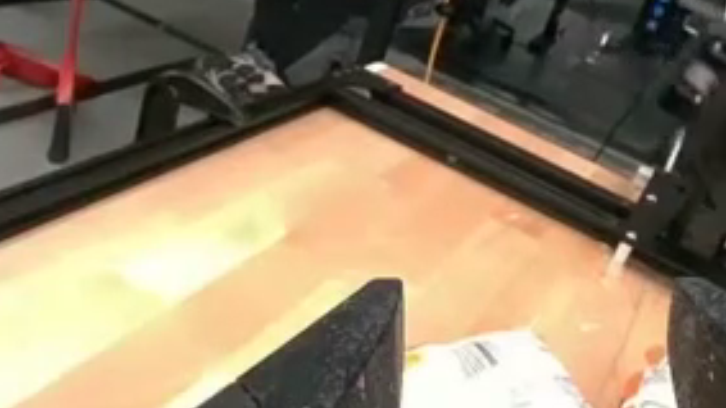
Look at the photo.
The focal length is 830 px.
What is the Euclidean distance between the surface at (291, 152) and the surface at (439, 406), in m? 0.332 m
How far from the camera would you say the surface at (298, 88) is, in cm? 77.6 cm
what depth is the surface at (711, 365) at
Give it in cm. 8.8 cm
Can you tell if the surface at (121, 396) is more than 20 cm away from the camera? yes
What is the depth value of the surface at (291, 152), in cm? 69.3 cm
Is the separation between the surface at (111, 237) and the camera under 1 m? yes
